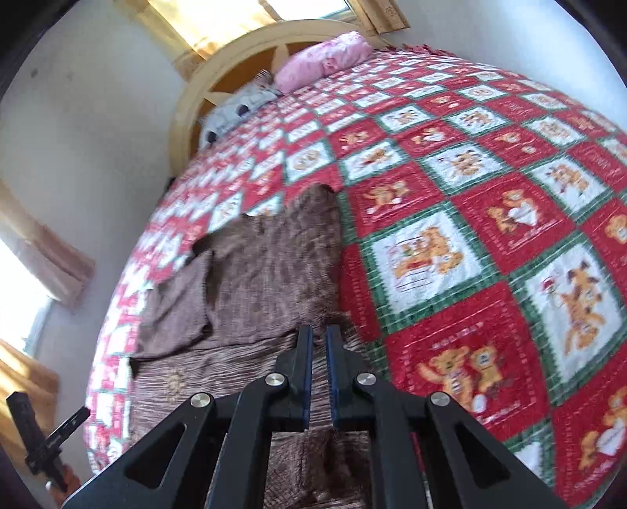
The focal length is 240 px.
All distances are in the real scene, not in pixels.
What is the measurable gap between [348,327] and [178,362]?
246 mm

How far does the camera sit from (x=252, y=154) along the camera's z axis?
602 millimetres

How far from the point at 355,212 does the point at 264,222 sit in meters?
0.13

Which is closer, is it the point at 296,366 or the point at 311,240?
the point at 296,366

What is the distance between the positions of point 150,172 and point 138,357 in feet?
6.62

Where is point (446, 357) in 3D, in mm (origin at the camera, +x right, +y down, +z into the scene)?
(78, 53, 123)

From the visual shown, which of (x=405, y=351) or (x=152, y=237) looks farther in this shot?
(x=152, y=237)

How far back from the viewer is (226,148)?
2.842ft

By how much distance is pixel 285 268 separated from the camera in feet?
0.78

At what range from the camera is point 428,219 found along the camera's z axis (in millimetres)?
192

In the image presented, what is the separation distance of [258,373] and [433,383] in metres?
0.13

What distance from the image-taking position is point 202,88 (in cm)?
118.9

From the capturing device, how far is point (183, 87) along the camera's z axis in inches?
46.69

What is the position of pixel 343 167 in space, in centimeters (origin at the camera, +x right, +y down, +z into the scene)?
(4.0, -14.6, 32.3)

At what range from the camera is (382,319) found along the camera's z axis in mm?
161

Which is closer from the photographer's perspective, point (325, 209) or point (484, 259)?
point (484, 259)

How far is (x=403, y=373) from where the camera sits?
13.1cm

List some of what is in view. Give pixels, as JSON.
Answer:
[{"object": "pink pillow", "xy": [325, 59]}]
